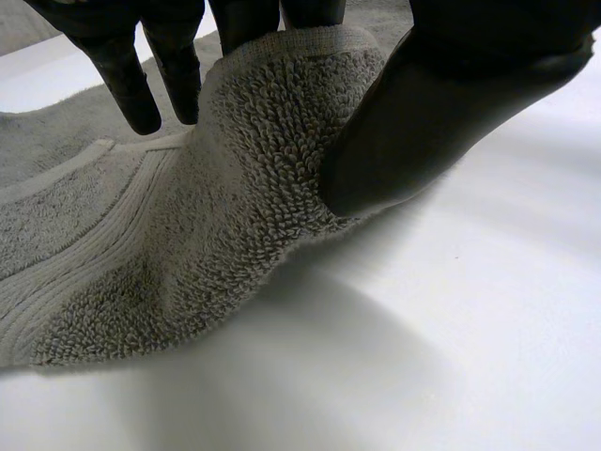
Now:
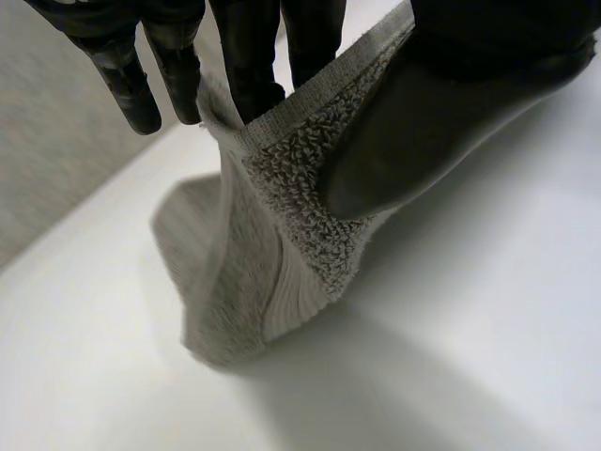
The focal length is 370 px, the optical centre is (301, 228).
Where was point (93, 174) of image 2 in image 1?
out of view
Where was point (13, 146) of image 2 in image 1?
out of view
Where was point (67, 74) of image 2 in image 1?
out of view
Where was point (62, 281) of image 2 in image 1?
out of view
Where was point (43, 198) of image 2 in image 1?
out of view
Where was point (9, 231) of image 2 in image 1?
out of view
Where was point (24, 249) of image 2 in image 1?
out of view
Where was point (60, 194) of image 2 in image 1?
out of view
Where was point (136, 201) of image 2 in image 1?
out of view
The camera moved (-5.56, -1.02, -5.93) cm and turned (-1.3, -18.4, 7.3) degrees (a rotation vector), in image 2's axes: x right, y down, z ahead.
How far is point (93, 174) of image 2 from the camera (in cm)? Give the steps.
Same point in image 1: out of view, so can't triangulate
Estimated depth ≈ 68.0 cm
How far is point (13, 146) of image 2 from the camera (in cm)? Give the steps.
Same point in image 1: out of view, so can't triangulate
Estimated depth ≈ 59.9 cm
